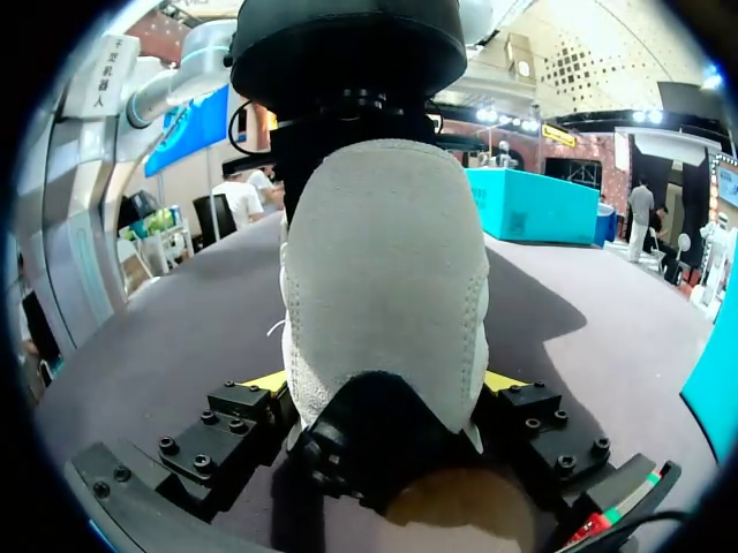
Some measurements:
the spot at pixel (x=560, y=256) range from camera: 35.6 centimeters
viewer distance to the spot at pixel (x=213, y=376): 13.1 centimeters
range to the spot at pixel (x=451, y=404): 6.5 centimeters
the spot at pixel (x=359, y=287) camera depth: 6.2 centimeters
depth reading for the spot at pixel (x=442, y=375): 6.4 centimeters
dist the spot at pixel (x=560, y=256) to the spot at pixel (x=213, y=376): 50.7 centimeters
